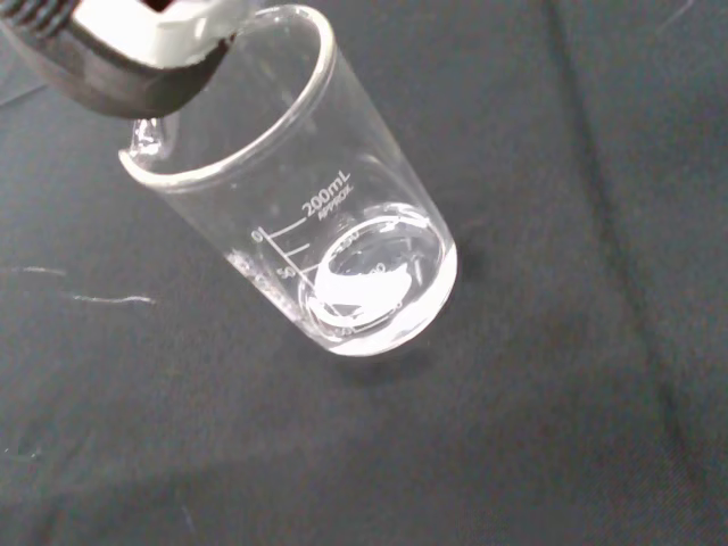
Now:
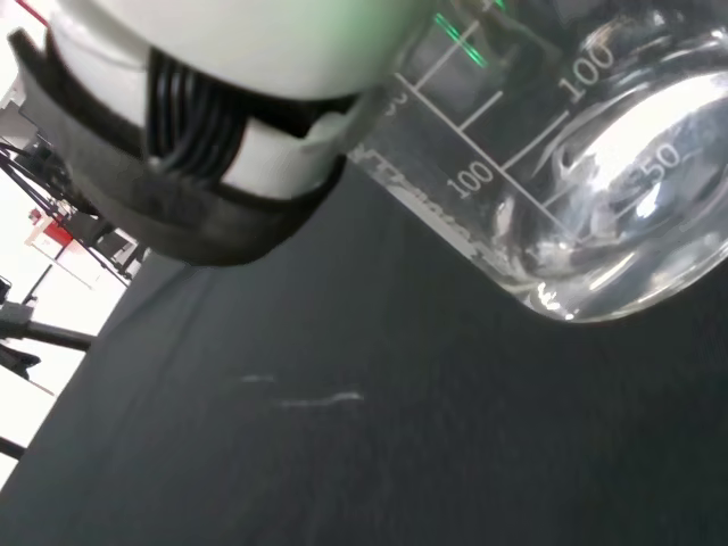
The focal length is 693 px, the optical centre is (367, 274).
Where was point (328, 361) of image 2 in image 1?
[120, 264]
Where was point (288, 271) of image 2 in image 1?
[76, 167]
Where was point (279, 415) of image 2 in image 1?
[71, 307]
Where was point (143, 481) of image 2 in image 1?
out of view
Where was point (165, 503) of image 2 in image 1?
out of view
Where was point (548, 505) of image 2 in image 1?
[287, 391]
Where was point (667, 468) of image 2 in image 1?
[361, 372]
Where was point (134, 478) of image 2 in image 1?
out of view
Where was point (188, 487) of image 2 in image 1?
out of view
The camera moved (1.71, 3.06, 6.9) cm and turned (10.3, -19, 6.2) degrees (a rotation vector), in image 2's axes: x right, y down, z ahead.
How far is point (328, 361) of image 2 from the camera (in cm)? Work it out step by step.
Same point in image 1: (120, 264)
Lens distortion: small
Corrected for the turn = (120, 264) rotated by (-10.3, 19, -6.2) degrees = (365, 401)
Disparity in y = 401 - 361 = 40 px
Pixels from centre = 401 - 274 = 127 px
Depth = (focal length * move down - pixels from centre * move ahead) / disparity = (693 * 3.06 - 127 * 6.9) / 40 = (2120.58 - 876.3) / 40 = 1244.28 / 40 = 31.1 cm
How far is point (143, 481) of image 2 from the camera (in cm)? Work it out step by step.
Same point in image 1: out of view, so can't triangulate
Depth by eye: about 37.1 cm
